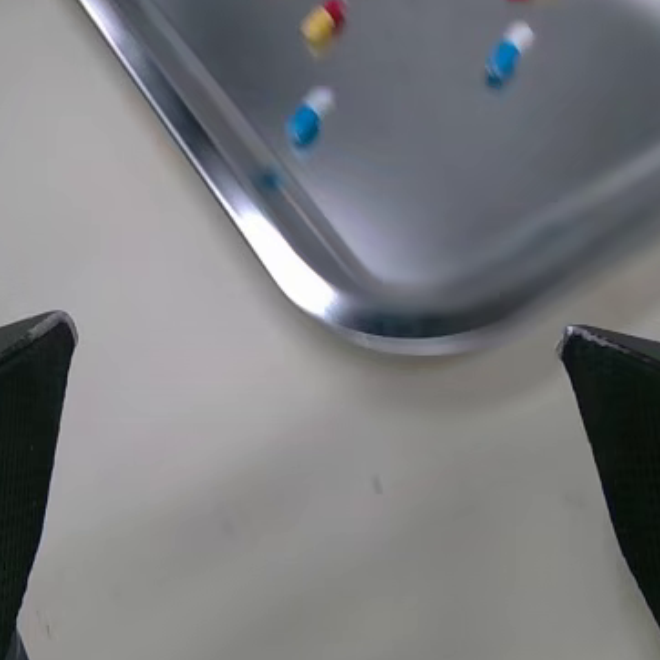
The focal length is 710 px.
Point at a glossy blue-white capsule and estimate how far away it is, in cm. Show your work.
Location: (518, 35)
Edge pixels: (489, 84), (526, 26)
Size in pixels = √((526 - 489)² + (84 - 26)²) = 69 px
Real size ≈ 2.4 cm
Depth = focal length × real size / size in pixels = 710 × 2.4 / 69 = 24.7 cm
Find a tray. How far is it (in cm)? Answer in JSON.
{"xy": [451, 197], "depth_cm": 22.5}
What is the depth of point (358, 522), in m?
0.186
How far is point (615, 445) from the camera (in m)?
0.090
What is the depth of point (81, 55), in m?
0.281
